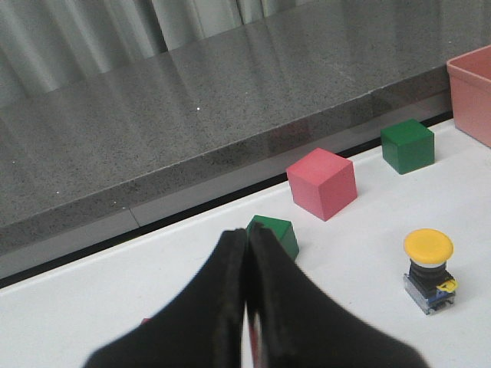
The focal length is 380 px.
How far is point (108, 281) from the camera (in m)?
0.501
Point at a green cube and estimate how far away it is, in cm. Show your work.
Position in the image: (408, 142)
Edges: (383, 155), (434, 137)
Size in the image = √((434 − 383)² + (155 − 137)²) = 54 px
Actual size ≈ 6.9 cm
Depth = focal length × actual size / size in the image = 380 × 6.9 / 54 = 48.6 cm
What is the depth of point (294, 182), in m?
0.489
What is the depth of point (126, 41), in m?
1.067
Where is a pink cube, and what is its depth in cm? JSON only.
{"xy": [321, 178], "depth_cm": 45.7}
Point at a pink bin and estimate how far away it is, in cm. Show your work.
Position in the image: (469, 69)
Edges: (469, 52), (469, 134)
Size in the image = 134 − 52 = 82 px
Actual size ≈ 11.1 cm
Depth = focal length × actual size / size in the image = 380 × 11.1 / 82 = 51.4 cm
